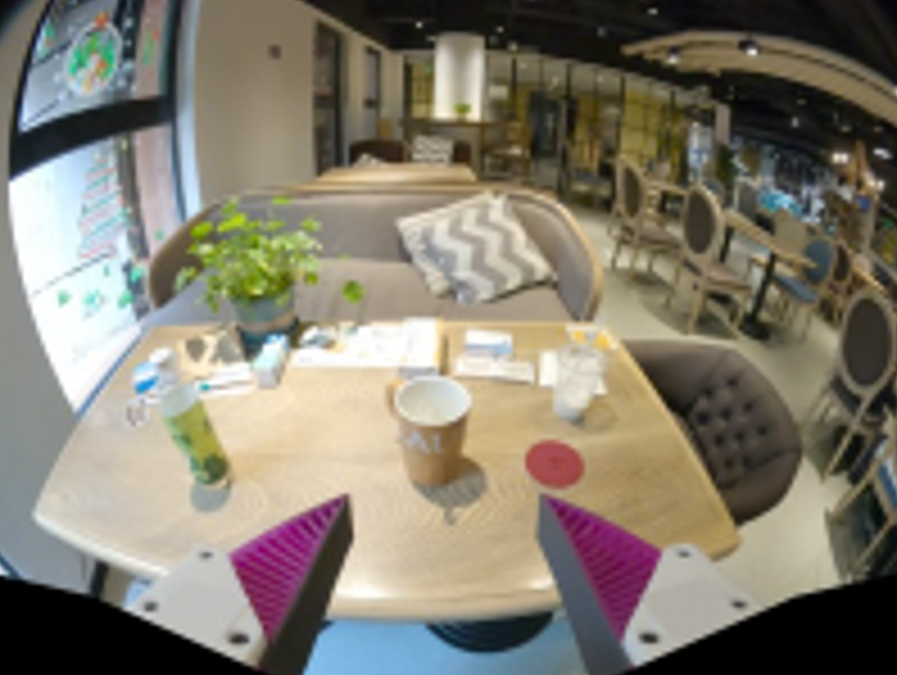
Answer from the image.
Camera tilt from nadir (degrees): 57
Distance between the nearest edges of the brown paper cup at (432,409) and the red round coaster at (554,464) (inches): 3.9
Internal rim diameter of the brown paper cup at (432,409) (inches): 3.1
